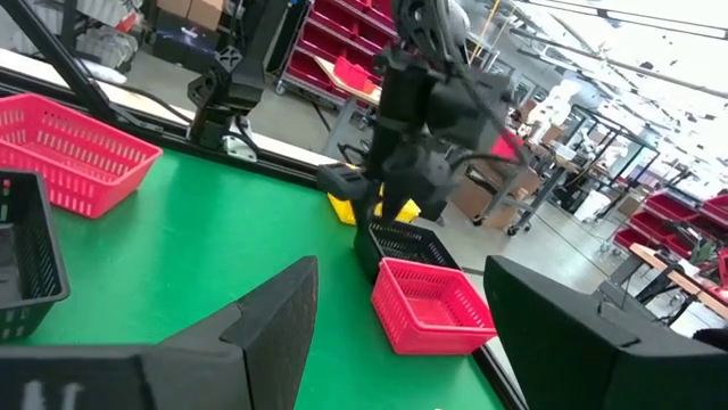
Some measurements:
Input: Please tell me the depth of the point at (585, 148) as seen from the camera. In meters, please.
Output: 4.47
Input: Which sits further from the lens, the point at (693, 87) or the point at (114, 37)?
Output: point at (693, 87)
Input: How far is the point at (659, 131) to the point at (671, 310) in meters?
Output: 2.59
Input: Next, the distance between the point at (114, 37) and the point at (109, 62). In meters, please.
Output: 0.25
